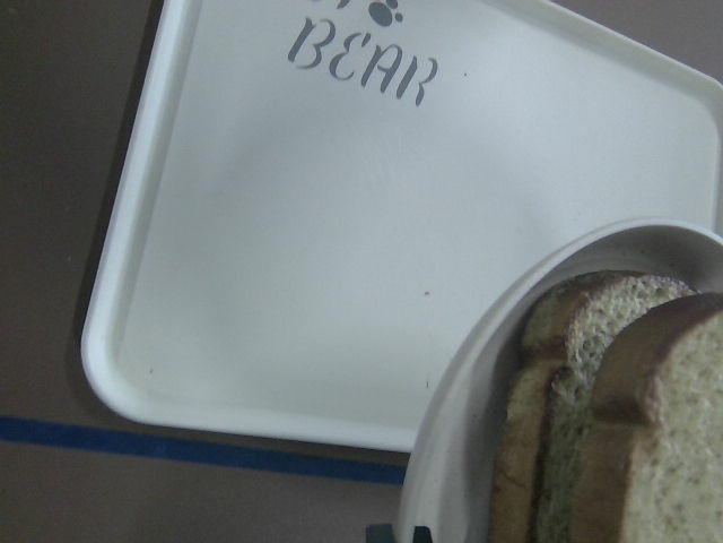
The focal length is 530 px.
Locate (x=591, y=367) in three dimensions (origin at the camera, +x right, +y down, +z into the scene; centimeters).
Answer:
(6.9, 2.8, 15.9)

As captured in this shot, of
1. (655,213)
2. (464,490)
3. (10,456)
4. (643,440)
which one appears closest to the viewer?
(643,440)

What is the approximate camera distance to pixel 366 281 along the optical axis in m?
0.276

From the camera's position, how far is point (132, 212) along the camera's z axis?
0.236 meters

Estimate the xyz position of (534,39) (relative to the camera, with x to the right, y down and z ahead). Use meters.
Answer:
(0.107, -0.146, 0.326)

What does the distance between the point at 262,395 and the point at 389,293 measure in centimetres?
8.3

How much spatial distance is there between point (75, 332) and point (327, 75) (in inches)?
6.91

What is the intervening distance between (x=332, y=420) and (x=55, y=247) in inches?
5.93

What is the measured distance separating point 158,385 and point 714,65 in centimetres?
43.2

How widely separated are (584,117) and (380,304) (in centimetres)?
18.5

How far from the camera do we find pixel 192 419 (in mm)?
237

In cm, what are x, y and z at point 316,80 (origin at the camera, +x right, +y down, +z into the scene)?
(-2.4, -10.2, 27.6)

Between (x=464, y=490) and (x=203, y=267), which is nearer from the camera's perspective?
(x=464, y=490)

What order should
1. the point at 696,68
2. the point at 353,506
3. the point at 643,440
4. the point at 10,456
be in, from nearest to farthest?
1. the point at 643,440
2. the point at 10,456
3. the point at 353,506
4. the point at 696,68

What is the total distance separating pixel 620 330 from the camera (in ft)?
0.531

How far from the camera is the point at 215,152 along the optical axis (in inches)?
10.03

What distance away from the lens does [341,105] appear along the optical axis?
0.279m

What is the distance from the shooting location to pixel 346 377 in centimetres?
26.8

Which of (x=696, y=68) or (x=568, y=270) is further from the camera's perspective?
(x=696, y=68)

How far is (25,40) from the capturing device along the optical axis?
232 mm

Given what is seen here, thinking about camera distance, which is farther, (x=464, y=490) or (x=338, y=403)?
(x=338, y=403)

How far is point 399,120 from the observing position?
0.290 metres

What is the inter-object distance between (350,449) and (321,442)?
0.017 metres
